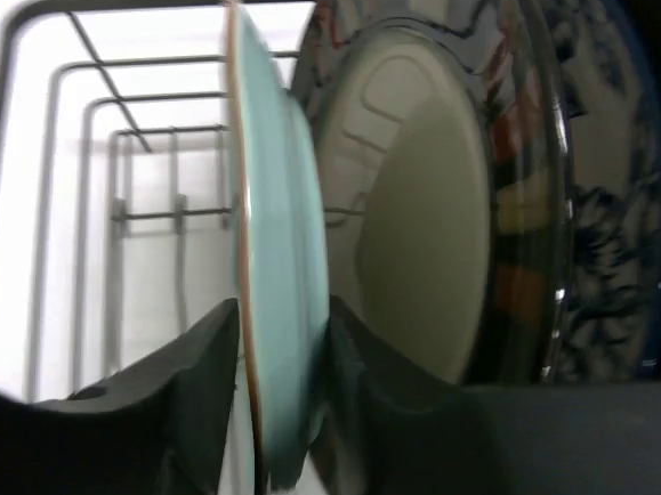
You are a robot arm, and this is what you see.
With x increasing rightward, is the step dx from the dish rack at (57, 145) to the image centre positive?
yes

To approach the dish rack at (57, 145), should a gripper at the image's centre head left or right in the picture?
left

